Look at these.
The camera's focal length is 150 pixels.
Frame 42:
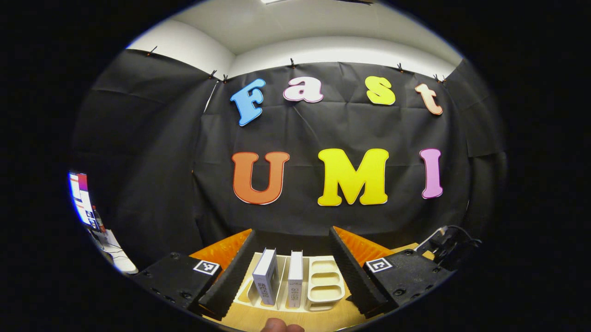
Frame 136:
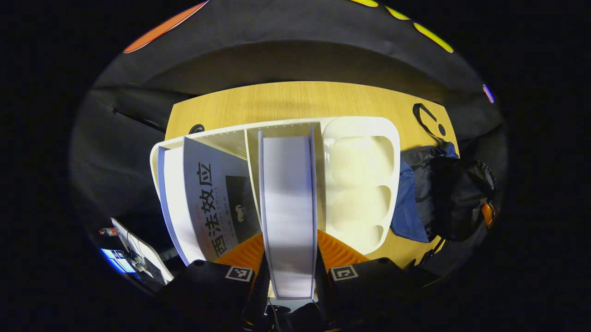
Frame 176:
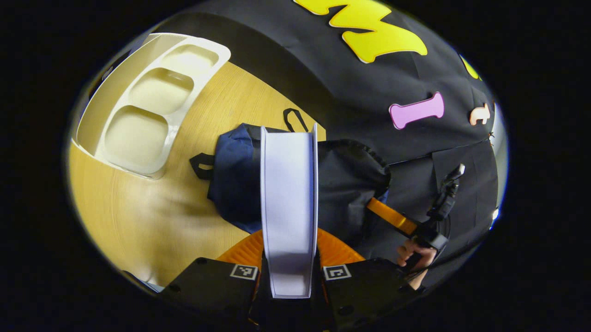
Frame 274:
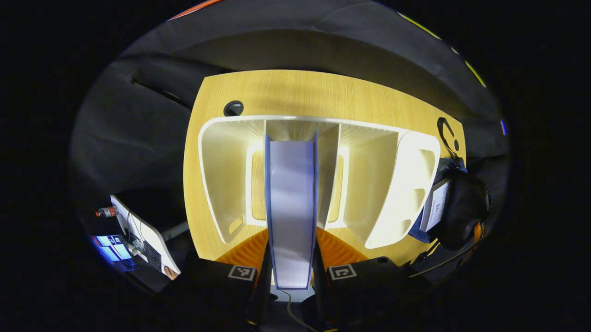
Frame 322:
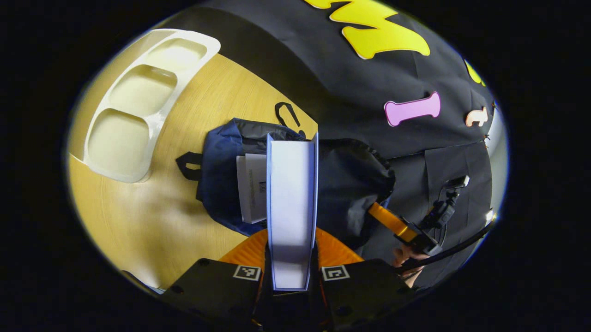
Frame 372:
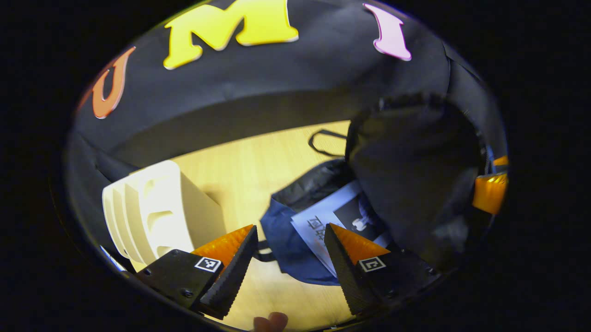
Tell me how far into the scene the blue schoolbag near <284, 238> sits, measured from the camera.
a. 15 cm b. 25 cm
b. 25 cm
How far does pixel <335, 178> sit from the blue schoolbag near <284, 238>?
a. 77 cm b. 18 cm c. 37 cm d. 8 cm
b. 18 cm
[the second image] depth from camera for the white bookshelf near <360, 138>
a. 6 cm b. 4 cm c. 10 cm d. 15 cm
d. 15 cm
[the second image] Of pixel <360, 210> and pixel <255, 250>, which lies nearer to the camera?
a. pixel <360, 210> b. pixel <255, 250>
b. pixel <255, 250>
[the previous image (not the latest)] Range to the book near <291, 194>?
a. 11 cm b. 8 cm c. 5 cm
a. 11 cm
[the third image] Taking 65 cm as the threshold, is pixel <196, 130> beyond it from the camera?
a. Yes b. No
b. No
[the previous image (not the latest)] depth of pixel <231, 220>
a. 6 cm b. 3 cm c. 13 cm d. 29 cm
d. 29 cm
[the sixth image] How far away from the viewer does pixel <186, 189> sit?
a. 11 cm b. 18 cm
b. 18 cm
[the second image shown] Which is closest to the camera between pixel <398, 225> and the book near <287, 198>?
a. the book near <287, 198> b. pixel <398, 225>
a. the book near <287, 198>
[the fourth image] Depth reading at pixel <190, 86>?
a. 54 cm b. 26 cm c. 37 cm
c. 37 cm
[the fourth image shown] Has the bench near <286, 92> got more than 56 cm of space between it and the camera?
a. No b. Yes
a. No
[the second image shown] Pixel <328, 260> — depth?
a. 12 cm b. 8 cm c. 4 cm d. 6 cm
b. 8 cm
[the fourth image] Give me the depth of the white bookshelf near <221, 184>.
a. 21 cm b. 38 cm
a. 21 cm
